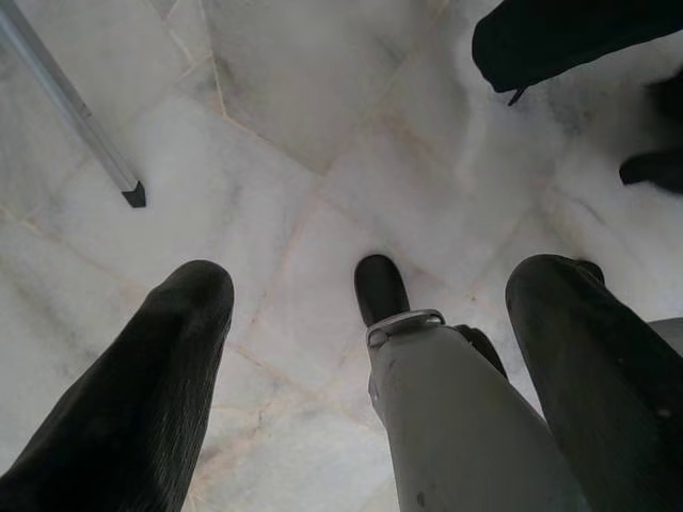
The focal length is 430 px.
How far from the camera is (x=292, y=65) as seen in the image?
590 millimetres

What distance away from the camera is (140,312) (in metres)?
0.078

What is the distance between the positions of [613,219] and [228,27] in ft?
1.976

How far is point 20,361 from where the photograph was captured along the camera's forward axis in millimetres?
640

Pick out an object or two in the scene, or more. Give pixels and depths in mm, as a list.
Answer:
- marble floor (320, 129): 597 mm

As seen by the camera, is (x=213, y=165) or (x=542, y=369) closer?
(x=542, y=369)

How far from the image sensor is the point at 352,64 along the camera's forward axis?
59.1cm

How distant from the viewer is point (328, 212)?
0.608 metres

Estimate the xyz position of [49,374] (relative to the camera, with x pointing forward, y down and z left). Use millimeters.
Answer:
(643, 175, 447)

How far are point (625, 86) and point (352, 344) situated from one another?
1.727ft

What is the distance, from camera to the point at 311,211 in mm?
607

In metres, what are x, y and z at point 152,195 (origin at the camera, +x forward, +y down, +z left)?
(0.606, -0.091, 0.273)

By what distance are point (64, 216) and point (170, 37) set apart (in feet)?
0.966

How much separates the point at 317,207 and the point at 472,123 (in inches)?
9.71

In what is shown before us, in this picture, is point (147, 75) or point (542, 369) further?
point (147, 75)

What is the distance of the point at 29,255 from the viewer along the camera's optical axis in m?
0.620

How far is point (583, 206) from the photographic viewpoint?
60.5cm

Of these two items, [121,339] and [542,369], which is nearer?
[121,339]
